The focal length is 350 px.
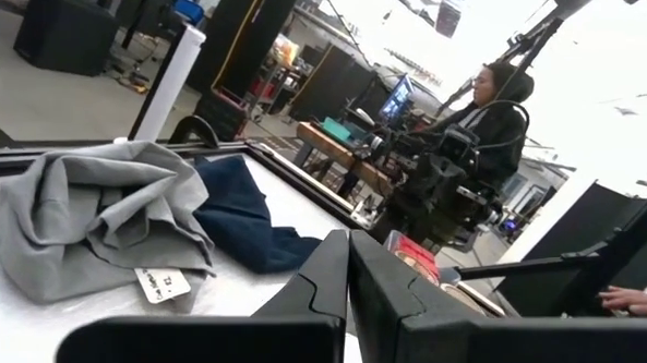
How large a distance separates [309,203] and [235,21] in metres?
3.639

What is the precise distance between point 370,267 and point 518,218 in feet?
15.815

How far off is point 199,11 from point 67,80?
1997 mm

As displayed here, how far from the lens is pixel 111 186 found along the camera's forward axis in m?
0.323

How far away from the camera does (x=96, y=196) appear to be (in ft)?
1.017

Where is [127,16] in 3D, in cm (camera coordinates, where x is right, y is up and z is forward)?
(-218.8, 183.6, 388.7)

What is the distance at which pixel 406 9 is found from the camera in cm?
455.6

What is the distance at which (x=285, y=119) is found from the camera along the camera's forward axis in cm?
509.9

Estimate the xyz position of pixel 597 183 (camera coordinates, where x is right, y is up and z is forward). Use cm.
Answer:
(270.7, -2.1, 350.1)

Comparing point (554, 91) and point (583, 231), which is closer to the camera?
point (583, 231)

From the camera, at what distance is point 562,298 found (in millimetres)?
674

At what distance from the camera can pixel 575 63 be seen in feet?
12.154

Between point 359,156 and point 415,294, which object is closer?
point 415,294

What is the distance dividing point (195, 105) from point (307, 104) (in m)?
1.560

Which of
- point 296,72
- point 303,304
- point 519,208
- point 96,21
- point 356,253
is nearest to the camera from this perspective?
point 303,304

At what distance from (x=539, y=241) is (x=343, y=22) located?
3.548 meters

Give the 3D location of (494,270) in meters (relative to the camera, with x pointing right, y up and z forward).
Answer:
(0.341, -0.178, 0.704)

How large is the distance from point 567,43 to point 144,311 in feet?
15.012

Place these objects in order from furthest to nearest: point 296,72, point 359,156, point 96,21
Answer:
point 296,72 → point 96,21 → point 359,156

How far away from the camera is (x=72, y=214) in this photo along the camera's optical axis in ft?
0.907

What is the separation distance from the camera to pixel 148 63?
168.59 inches

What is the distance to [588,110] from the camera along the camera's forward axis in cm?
380.4
